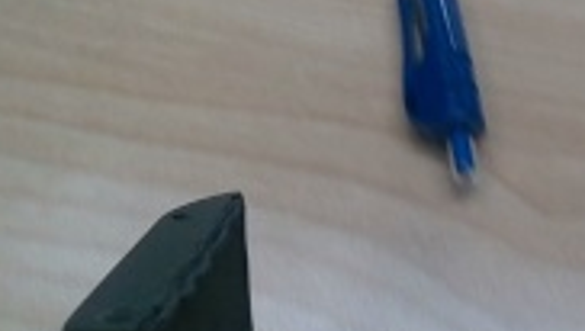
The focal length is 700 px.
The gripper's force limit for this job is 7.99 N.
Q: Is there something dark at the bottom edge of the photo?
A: Yes, there is.
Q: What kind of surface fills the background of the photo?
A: It is a pale surface with a light wood grain.
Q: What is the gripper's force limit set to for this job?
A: 7.99 N
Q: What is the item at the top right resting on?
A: The blue pen is lying on the pale wood-grain surface.
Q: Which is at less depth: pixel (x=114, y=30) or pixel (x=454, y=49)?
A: Pixel (x=454, y=49).
